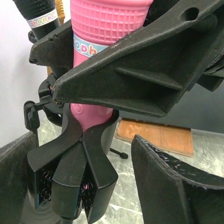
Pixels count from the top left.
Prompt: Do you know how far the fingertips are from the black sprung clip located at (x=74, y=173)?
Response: Approximately 1.6 inches.

